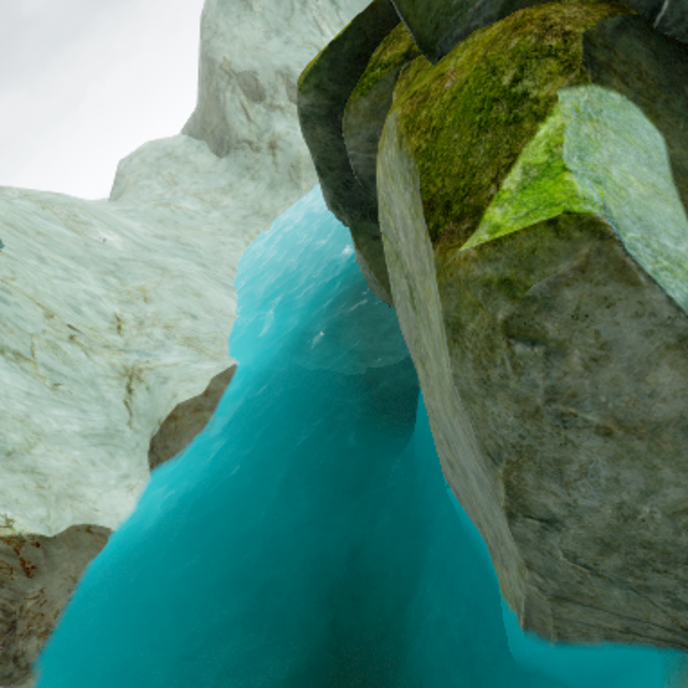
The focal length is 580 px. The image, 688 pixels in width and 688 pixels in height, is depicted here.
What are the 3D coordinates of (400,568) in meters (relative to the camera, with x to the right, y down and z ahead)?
(1.32, 5.30, 13.32)

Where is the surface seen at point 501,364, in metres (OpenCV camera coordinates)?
(1.24, 0.18, 4.59)

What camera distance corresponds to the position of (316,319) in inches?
1084

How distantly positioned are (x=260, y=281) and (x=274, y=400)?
1163 centimetres

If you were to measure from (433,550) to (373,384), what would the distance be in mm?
11294

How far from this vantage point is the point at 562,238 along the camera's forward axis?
4005mm

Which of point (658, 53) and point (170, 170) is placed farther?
point (170, 170)

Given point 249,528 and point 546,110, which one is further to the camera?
point 249,528

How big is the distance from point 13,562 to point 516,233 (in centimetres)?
1573

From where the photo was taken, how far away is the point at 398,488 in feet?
48.9

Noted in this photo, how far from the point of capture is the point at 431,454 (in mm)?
13516

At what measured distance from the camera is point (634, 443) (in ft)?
14.8

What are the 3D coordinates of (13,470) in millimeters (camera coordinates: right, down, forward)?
(-9311, 3606, 15793)

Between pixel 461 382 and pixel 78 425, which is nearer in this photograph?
pixel 461 382

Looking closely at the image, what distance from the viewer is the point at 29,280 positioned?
772 inches

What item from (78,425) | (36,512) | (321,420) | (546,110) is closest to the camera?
(546,110)

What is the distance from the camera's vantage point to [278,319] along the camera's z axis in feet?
84.8

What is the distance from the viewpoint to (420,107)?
569 cm

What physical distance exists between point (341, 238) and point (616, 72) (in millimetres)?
29195

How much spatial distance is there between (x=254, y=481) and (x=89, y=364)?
7.04 meters

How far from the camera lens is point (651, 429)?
4417 mm

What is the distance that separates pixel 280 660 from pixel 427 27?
13.4 metres

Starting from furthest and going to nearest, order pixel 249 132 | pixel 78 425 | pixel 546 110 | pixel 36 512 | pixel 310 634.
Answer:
pixel 249 132 > pixel 78 425 > pixel 36 512 > pixel 310 634 > pixel 546 110
